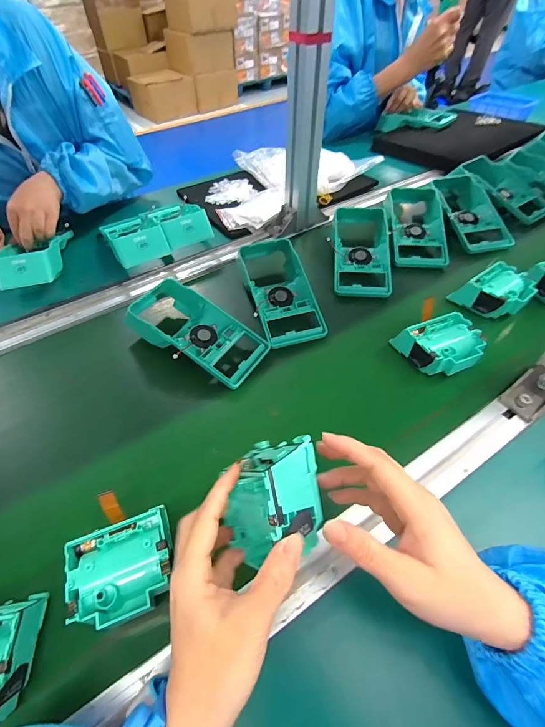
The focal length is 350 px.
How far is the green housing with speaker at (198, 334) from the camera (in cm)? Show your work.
Edges: (140, 296), (252, 371)
True size: about 17.1 cm
Size in pixels = sqrt((252 - 140)^2 + (371 - 296)^2) = 135 px
Distance from the camera = focal length * true size / size in pixels = 350 * 17.1 / 135 = 44.3 cm
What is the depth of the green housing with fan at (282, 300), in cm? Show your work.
Edges: (260, 242), (299, 343)
True size: about 15.3 cm
Size in pixels = sqrt((299 - 260)^2 + (343 - 242)^2) = 108 px
Distance from the camera = focal length * true size / size in pixels = 350 * 15.3 / 108 = 49.6 cm
